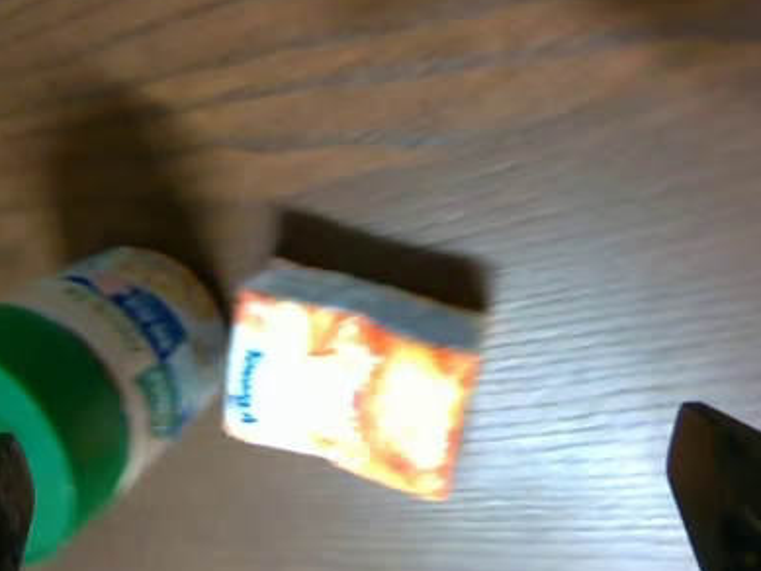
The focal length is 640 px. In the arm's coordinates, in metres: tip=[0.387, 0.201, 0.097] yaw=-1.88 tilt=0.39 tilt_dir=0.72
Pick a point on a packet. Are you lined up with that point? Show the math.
Packet: pixel (353, 352)
Going straight down, the gripper lands at: (451, 283)
Offset right in the picture ~ -0.021 m
Offset up in the picture ~ -0.014 m
Picture right, in the arm's axes = (cos(yaw), sin(yaw)) = (cos(-1.88), sin(-1.88)) = (-0.304, -0.953)
Picture up, in the arm's axes = (-sin(yaw), cos(yaw)) = (0.953, -0.304)
Move = offset right * picture right + offset up * picture up = -0.021 * (-0.304, -0.953) + (-0.014) * (0.953, -0.304) = (-0.007, 0.024) m
New position = tip + move = (0.387, 0.201) + (-0.007, 0.024) = (0.380, 0.225) m
Distance to move = sqrt((-0.007)**2 + 0.024**2) = 0.025 m
Lined up (within 0.02 m)? 0.025 >= 0.02, so no
